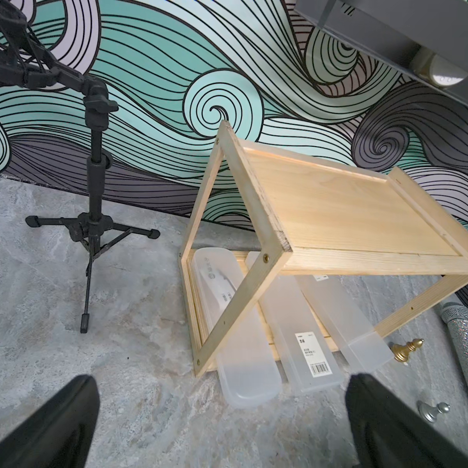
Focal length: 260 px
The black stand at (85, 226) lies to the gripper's left.
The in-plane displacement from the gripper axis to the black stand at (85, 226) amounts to 17.4 cm to the left and 5.0 cm down.
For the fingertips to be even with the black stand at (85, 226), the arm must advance 24.2 cm.
